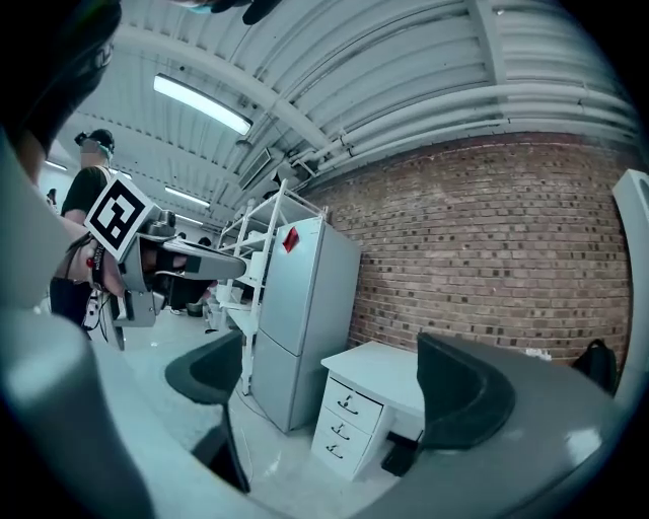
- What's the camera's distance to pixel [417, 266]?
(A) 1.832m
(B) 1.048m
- (B) 1.048m
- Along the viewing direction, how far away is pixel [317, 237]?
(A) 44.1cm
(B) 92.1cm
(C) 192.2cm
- (B) 92.1cm
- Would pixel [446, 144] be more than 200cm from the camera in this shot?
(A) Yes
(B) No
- (B) No
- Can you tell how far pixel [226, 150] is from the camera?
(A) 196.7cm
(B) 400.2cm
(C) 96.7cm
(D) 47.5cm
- (A) 196.7cm
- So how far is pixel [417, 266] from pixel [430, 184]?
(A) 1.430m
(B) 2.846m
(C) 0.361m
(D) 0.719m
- (D) 0.719m
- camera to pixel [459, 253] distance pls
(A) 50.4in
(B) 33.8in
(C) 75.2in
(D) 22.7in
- (B) 33.8in
